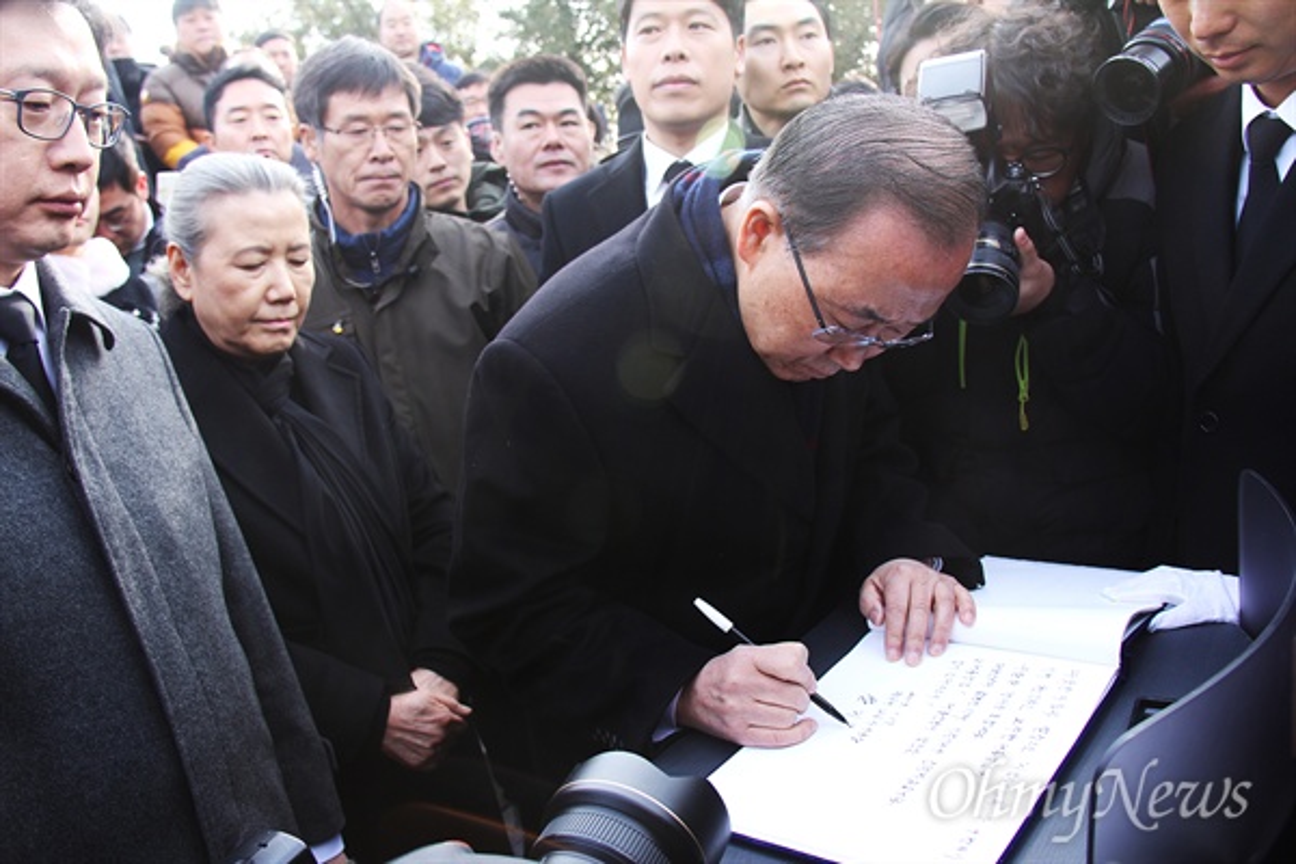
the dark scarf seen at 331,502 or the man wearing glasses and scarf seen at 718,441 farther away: The dark scarf
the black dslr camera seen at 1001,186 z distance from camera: 1.86 metres
